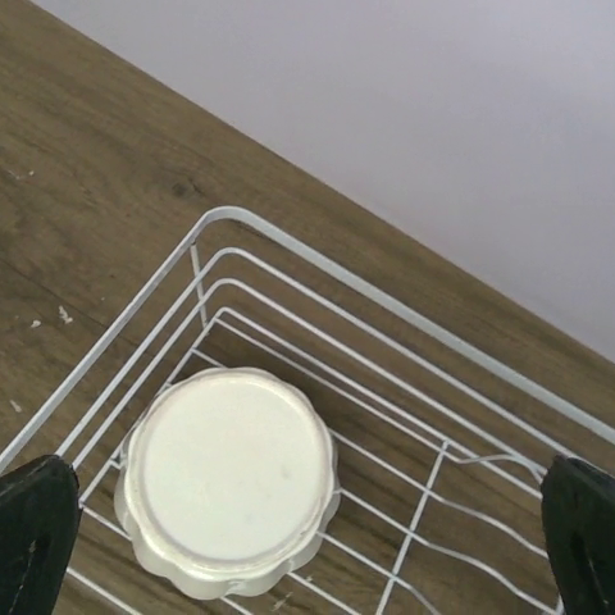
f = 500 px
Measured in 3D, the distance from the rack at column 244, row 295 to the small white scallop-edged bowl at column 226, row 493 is 6.6 inches.
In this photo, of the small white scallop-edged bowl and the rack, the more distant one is the rack.
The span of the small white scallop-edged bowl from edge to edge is 4.9 inches.
